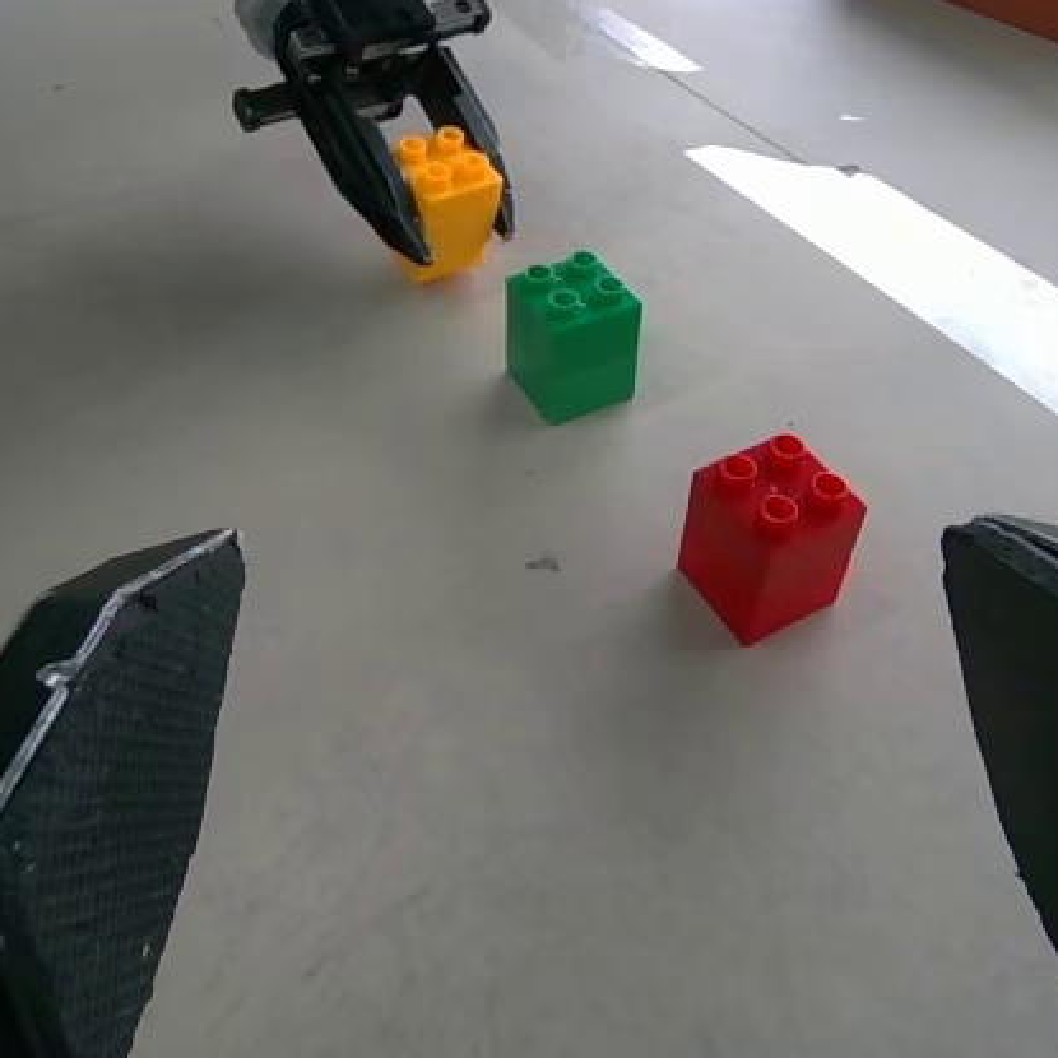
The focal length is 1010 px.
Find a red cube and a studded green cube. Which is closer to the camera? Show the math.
Red cube: at (771, 523), depth ≈ 22.9 cm
Studded green cube: at (572, 312), depth ≈ 28.8 cm
Depths: 22.9 < 28.8
Closer to the camera: red cube
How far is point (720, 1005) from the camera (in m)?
0.184
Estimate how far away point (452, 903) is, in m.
0.199
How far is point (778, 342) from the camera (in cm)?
33.7
